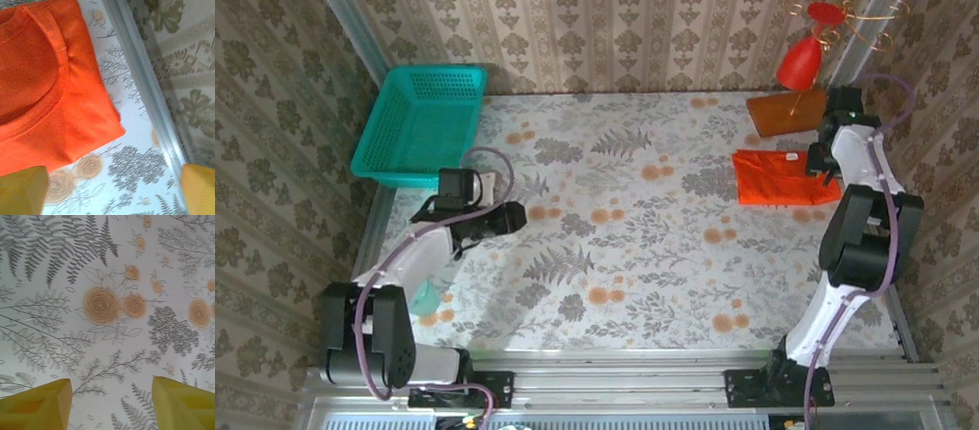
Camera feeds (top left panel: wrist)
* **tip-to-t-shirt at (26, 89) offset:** 7.5 centimeters left, 2.2 centimeters up and 7.2 centimeters forward.
